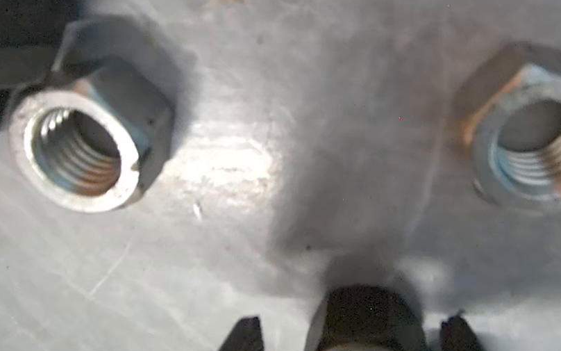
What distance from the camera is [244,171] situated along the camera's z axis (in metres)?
0.10

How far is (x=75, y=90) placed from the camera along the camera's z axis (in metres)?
0.08

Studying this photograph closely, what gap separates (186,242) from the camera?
0.11 meters

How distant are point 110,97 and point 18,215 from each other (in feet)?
0.16

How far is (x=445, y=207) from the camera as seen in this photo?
0.09 meters

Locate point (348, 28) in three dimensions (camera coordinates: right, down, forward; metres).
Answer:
(0.012, -0.024, 0.079)

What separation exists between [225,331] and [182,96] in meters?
0.06

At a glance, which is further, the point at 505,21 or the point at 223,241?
the point at 223,241

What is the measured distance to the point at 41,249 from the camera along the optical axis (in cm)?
12.2

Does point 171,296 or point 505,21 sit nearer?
point 505,21

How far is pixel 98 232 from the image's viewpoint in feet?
0.38

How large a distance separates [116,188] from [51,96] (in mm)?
19

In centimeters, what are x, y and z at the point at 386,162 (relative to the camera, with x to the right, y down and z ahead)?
(2.1, -0.3, 9.1)

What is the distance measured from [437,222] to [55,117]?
0.08m

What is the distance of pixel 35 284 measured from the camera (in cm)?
12.9

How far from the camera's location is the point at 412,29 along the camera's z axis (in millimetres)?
76

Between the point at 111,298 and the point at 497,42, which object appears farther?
the point at 111,298

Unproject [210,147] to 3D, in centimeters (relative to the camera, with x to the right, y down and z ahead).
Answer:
(-1.3, -0.6, 9.8)

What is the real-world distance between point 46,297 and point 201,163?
0.06m

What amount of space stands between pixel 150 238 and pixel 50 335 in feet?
0.14

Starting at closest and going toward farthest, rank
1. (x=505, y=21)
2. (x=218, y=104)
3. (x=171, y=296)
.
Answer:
(x=505, y=21) → (x=218, y=104) → (x=171, y=296)

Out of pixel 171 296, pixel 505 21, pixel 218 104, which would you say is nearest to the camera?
pixel 505 21

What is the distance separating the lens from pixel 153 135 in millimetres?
91
